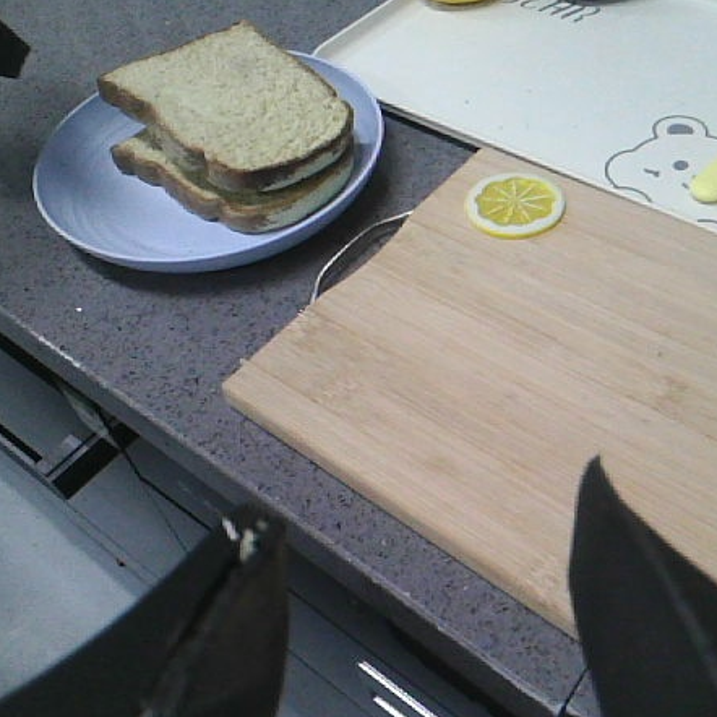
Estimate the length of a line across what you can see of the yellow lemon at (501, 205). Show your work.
True size ≈ 5.9 cm
Edges: (464, 205), (565, 205)
Size in the image = 565 − 464 = 101 px
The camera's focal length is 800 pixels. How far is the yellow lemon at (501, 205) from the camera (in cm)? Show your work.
Depth = focal length × true size / size in the image = 800 × 5.9 / 101 = 46.7 cm
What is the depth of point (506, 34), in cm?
63.0
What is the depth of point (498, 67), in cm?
60.1
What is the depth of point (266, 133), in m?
0.481
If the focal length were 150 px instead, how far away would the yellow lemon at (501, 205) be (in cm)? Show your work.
Depth = focal length × true size / size in the image = 150 × 5.9 / 101 = 8.8 cm
